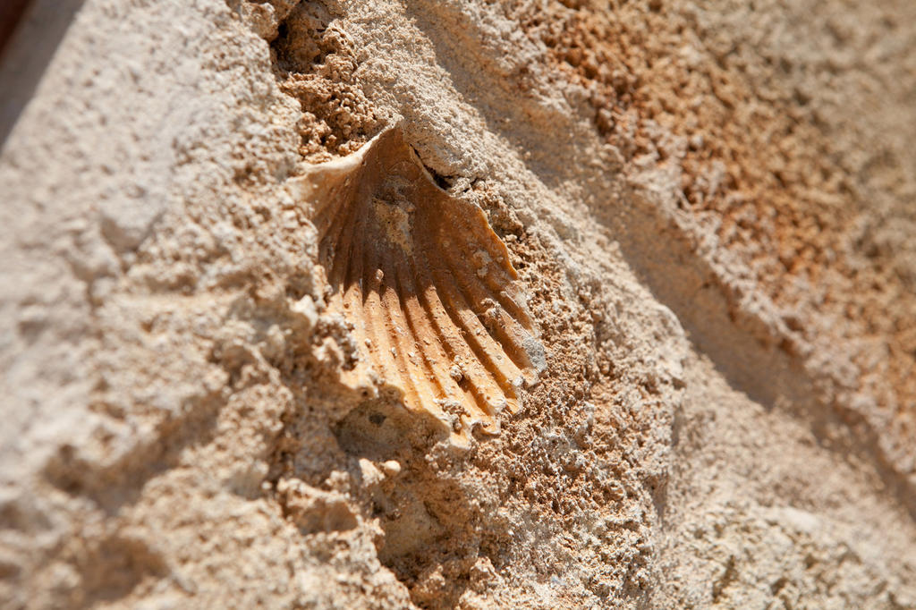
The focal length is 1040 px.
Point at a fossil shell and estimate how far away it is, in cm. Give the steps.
Pixel: (422, 287)
Opposite edges: (345, 157), (496, 429)
Size in pixels = sqrt((496 - 345)^2 + (429 - 157)^2) = 311 px
Actual size: about 3.6 cm
Depth = focal length * actual size / size in pixels = 1040 * 3.6 / 311 = 12.0 cm
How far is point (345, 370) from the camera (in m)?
0.109
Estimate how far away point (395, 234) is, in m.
0.120
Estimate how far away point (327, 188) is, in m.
0.112
